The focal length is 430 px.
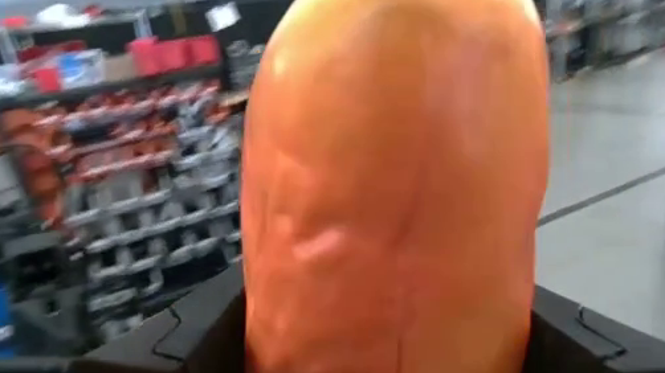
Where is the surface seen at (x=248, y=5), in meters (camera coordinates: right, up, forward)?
(-0.977, 2.083, 4.945)

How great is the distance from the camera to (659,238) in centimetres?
243.9

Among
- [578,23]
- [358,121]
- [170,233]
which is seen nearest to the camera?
[358,121]

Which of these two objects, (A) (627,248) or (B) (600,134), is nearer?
(A) (627,248)

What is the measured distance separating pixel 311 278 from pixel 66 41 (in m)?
4.369

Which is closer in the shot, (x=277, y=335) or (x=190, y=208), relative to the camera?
(x=277, y=335)

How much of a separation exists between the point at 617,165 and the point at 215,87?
10.489 feet

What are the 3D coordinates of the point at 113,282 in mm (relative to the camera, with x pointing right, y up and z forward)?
(-1132, -495, 2135)

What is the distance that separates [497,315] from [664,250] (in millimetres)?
2864

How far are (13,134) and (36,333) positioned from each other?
2.215 meters

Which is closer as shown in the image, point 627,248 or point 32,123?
point 32,123

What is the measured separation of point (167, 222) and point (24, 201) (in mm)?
847

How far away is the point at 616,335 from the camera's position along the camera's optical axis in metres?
0.065

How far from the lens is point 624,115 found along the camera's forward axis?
15.950 feet

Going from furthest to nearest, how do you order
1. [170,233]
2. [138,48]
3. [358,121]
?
[170,233] > [138,48] > [358,121]

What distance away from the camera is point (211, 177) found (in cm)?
229.1

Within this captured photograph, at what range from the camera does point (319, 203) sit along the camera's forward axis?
0.064 metres

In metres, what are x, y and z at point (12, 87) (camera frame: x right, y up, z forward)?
(-1.663, 0.513, 2.145)

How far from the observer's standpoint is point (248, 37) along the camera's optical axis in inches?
197.60

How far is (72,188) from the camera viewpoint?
2.026 metres

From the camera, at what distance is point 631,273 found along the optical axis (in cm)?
217.6

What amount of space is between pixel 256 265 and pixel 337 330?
0.018 metres

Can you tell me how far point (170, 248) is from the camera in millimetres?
2255
